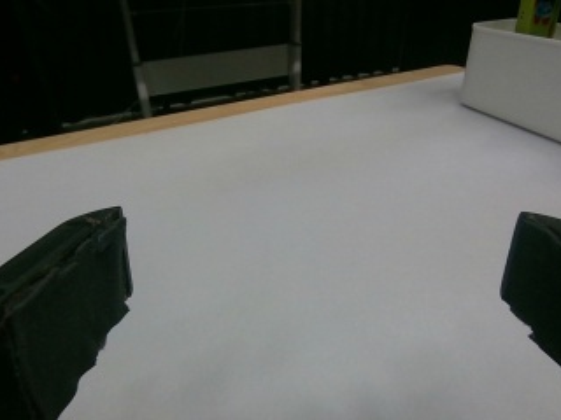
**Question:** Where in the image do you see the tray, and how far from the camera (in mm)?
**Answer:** (556, 83), 378 mm

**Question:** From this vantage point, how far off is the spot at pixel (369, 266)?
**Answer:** It's roughly 248 mm from the lens.

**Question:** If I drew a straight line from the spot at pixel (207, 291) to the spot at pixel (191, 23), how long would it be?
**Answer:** That's roughly 1893 mm.

